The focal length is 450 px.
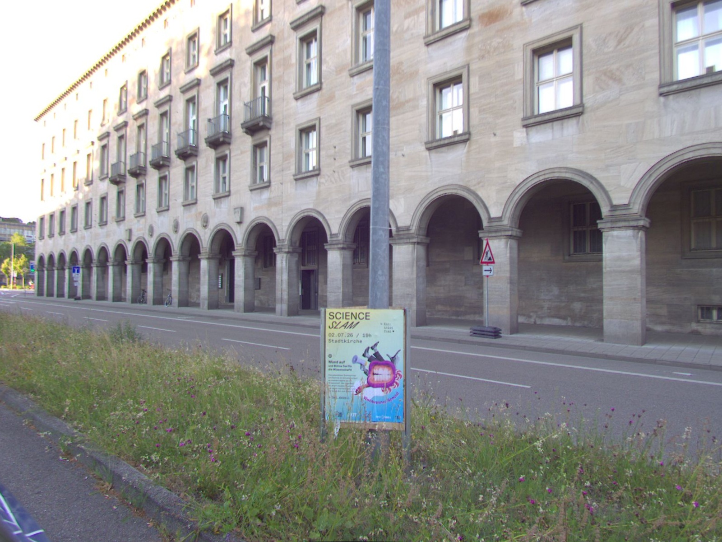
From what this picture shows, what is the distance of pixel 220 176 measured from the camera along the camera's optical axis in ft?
86.3

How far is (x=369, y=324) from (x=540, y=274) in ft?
22.5

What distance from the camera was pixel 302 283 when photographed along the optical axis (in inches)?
1029

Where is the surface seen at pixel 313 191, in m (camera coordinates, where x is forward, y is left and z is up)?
(20.57, 2.18, 3.51)

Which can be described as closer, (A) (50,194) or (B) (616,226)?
(B) (616,226)

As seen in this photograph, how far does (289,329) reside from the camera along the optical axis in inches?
684

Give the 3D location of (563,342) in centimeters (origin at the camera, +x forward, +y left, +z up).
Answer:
(1292, -576, -197)

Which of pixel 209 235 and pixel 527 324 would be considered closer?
pixel 527 324

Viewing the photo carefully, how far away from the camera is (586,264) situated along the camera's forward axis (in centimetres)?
1615

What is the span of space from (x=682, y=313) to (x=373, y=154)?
1483 centimetres

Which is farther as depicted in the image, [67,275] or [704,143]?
[67,275]

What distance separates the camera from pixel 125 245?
3443 centimetres

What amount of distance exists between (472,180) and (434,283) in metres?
6.05

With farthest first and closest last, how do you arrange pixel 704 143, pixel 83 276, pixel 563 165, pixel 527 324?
pixel 83 276, pixel 527 324, pixel 563 165, pixel 704 143

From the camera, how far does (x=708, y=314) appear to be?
14.1 meters

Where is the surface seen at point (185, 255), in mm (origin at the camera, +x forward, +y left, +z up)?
(29227, 11454, 947)

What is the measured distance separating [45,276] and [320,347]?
48787 mm

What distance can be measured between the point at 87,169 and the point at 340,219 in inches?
1289

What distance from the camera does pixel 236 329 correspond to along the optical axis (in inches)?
669

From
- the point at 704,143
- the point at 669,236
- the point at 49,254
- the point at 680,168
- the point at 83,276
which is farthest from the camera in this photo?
the point at 49,254

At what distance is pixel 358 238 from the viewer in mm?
23379

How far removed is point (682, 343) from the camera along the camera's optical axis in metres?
12.3

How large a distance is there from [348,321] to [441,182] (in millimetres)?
7007
